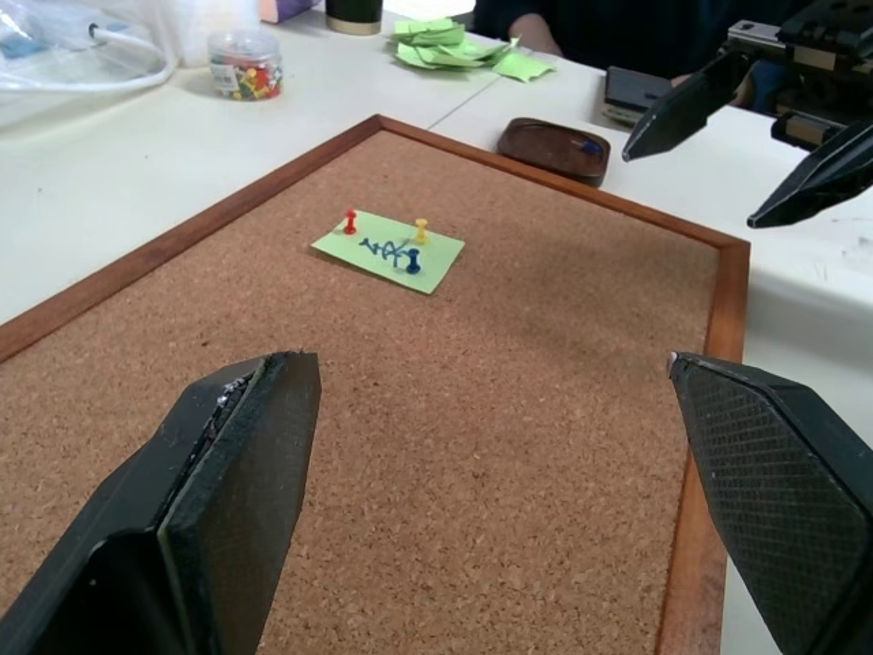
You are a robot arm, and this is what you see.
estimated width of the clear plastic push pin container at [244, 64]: 5.6 cm
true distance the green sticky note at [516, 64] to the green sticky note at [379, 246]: 42.6 cm
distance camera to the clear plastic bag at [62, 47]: 37.5 cm
